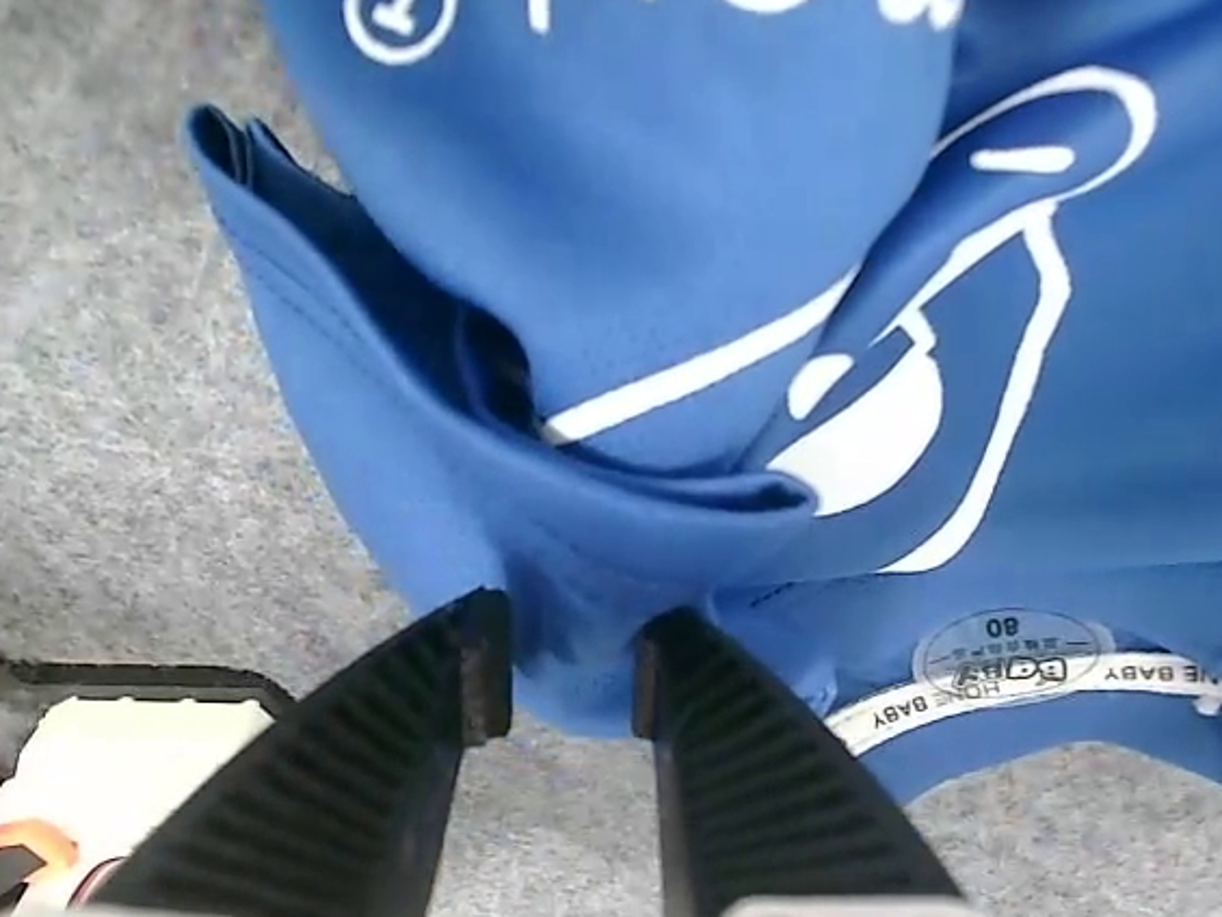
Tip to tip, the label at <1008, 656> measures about 0.035 m.
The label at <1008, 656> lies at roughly 0.193 m from the camera.
